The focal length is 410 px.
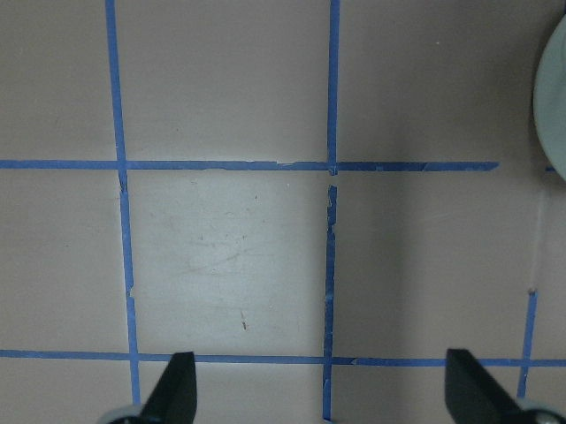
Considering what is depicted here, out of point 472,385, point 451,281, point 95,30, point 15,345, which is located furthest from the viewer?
point 15,345

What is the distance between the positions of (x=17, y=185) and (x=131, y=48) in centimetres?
20.7

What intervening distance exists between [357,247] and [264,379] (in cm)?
20.3

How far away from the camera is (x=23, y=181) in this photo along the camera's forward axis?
0.47 meters

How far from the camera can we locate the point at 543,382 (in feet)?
1.65

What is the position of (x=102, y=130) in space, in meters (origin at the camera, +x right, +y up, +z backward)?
(-0.205, 0.093, -0.459)

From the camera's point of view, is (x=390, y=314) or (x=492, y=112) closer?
(x=492, y=112)

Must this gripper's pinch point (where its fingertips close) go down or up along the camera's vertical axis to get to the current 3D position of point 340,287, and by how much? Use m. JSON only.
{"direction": "down", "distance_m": 0.030}

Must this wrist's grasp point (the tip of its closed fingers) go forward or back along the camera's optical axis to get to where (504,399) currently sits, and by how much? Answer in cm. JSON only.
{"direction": "back", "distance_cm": 4.9}

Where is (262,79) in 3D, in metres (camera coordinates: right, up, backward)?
(-0.025, 0.145, -0.444)

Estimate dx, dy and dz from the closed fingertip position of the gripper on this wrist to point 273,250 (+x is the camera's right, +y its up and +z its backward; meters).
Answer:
(-0.026, 0.014, -0.319)

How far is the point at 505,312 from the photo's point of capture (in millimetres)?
486

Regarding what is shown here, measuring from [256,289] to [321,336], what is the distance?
9.9 cm

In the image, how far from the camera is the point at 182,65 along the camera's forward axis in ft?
1.46

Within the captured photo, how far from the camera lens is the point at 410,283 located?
0.48m

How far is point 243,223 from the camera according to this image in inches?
18.66

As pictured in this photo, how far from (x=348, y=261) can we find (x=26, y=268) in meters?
0.39

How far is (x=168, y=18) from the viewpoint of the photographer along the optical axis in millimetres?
435

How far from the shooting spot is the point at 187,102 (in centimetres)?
45.1

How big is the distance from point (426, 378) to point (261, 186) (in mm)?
311

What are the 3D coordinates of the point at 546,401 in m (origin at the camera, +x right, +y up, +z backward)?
(0.325, -0.234, -0.506)

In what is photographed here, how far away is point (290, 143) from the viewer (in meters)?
0.46

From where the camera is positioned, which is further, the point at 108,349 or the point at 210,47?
the point at 108,349

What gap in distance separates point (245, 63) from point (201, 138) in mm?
94

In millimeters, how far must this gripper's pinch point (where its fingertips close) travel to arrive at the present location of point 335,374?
378

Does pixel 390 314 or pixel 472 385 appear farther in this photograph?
pixel 390 314

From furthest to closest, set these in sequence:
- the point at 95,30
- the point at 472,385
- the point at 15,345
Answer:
the point at 15,345
the point at 95,30
the point at 472,385
